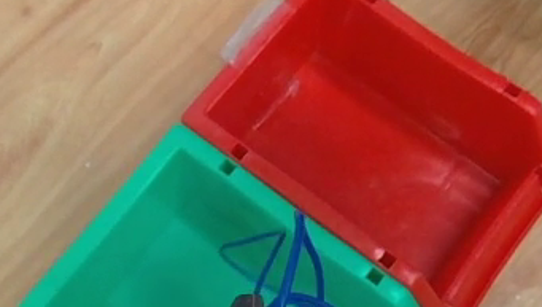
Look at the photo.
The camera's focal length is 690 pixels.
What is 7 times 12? Seven times twelve is 84.
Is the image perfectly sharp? No, it looks somewhat soft and blurry.
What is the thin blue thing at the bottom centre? A blue cord or cable
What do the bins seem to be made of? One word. Plastic
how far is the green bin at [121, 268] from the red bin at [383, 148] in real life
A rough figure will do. Somewhere around 17 cm.
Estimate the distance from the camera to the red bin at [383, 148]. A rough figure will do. Its depth is about 42 cm.
